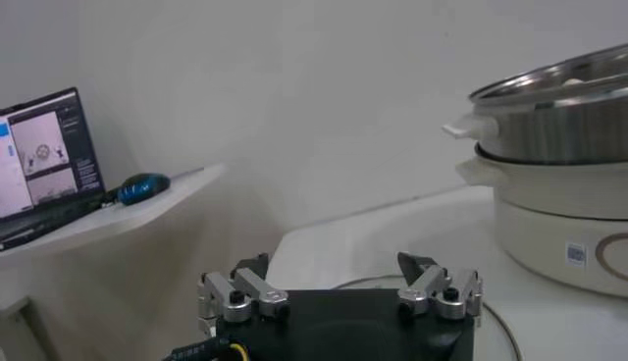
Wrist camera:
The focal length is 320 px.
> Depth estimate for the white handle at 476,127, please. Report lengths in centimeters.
Approximately 36.6 cm.
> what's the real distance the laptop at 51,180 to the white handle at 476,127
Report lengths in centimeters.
~84.9 cm
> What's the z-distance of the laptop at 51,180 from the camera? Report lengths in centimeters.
It's roughly 71.1 cm from the lens.
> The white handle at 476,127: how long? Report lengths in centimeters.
Approximately 6.2 cm.
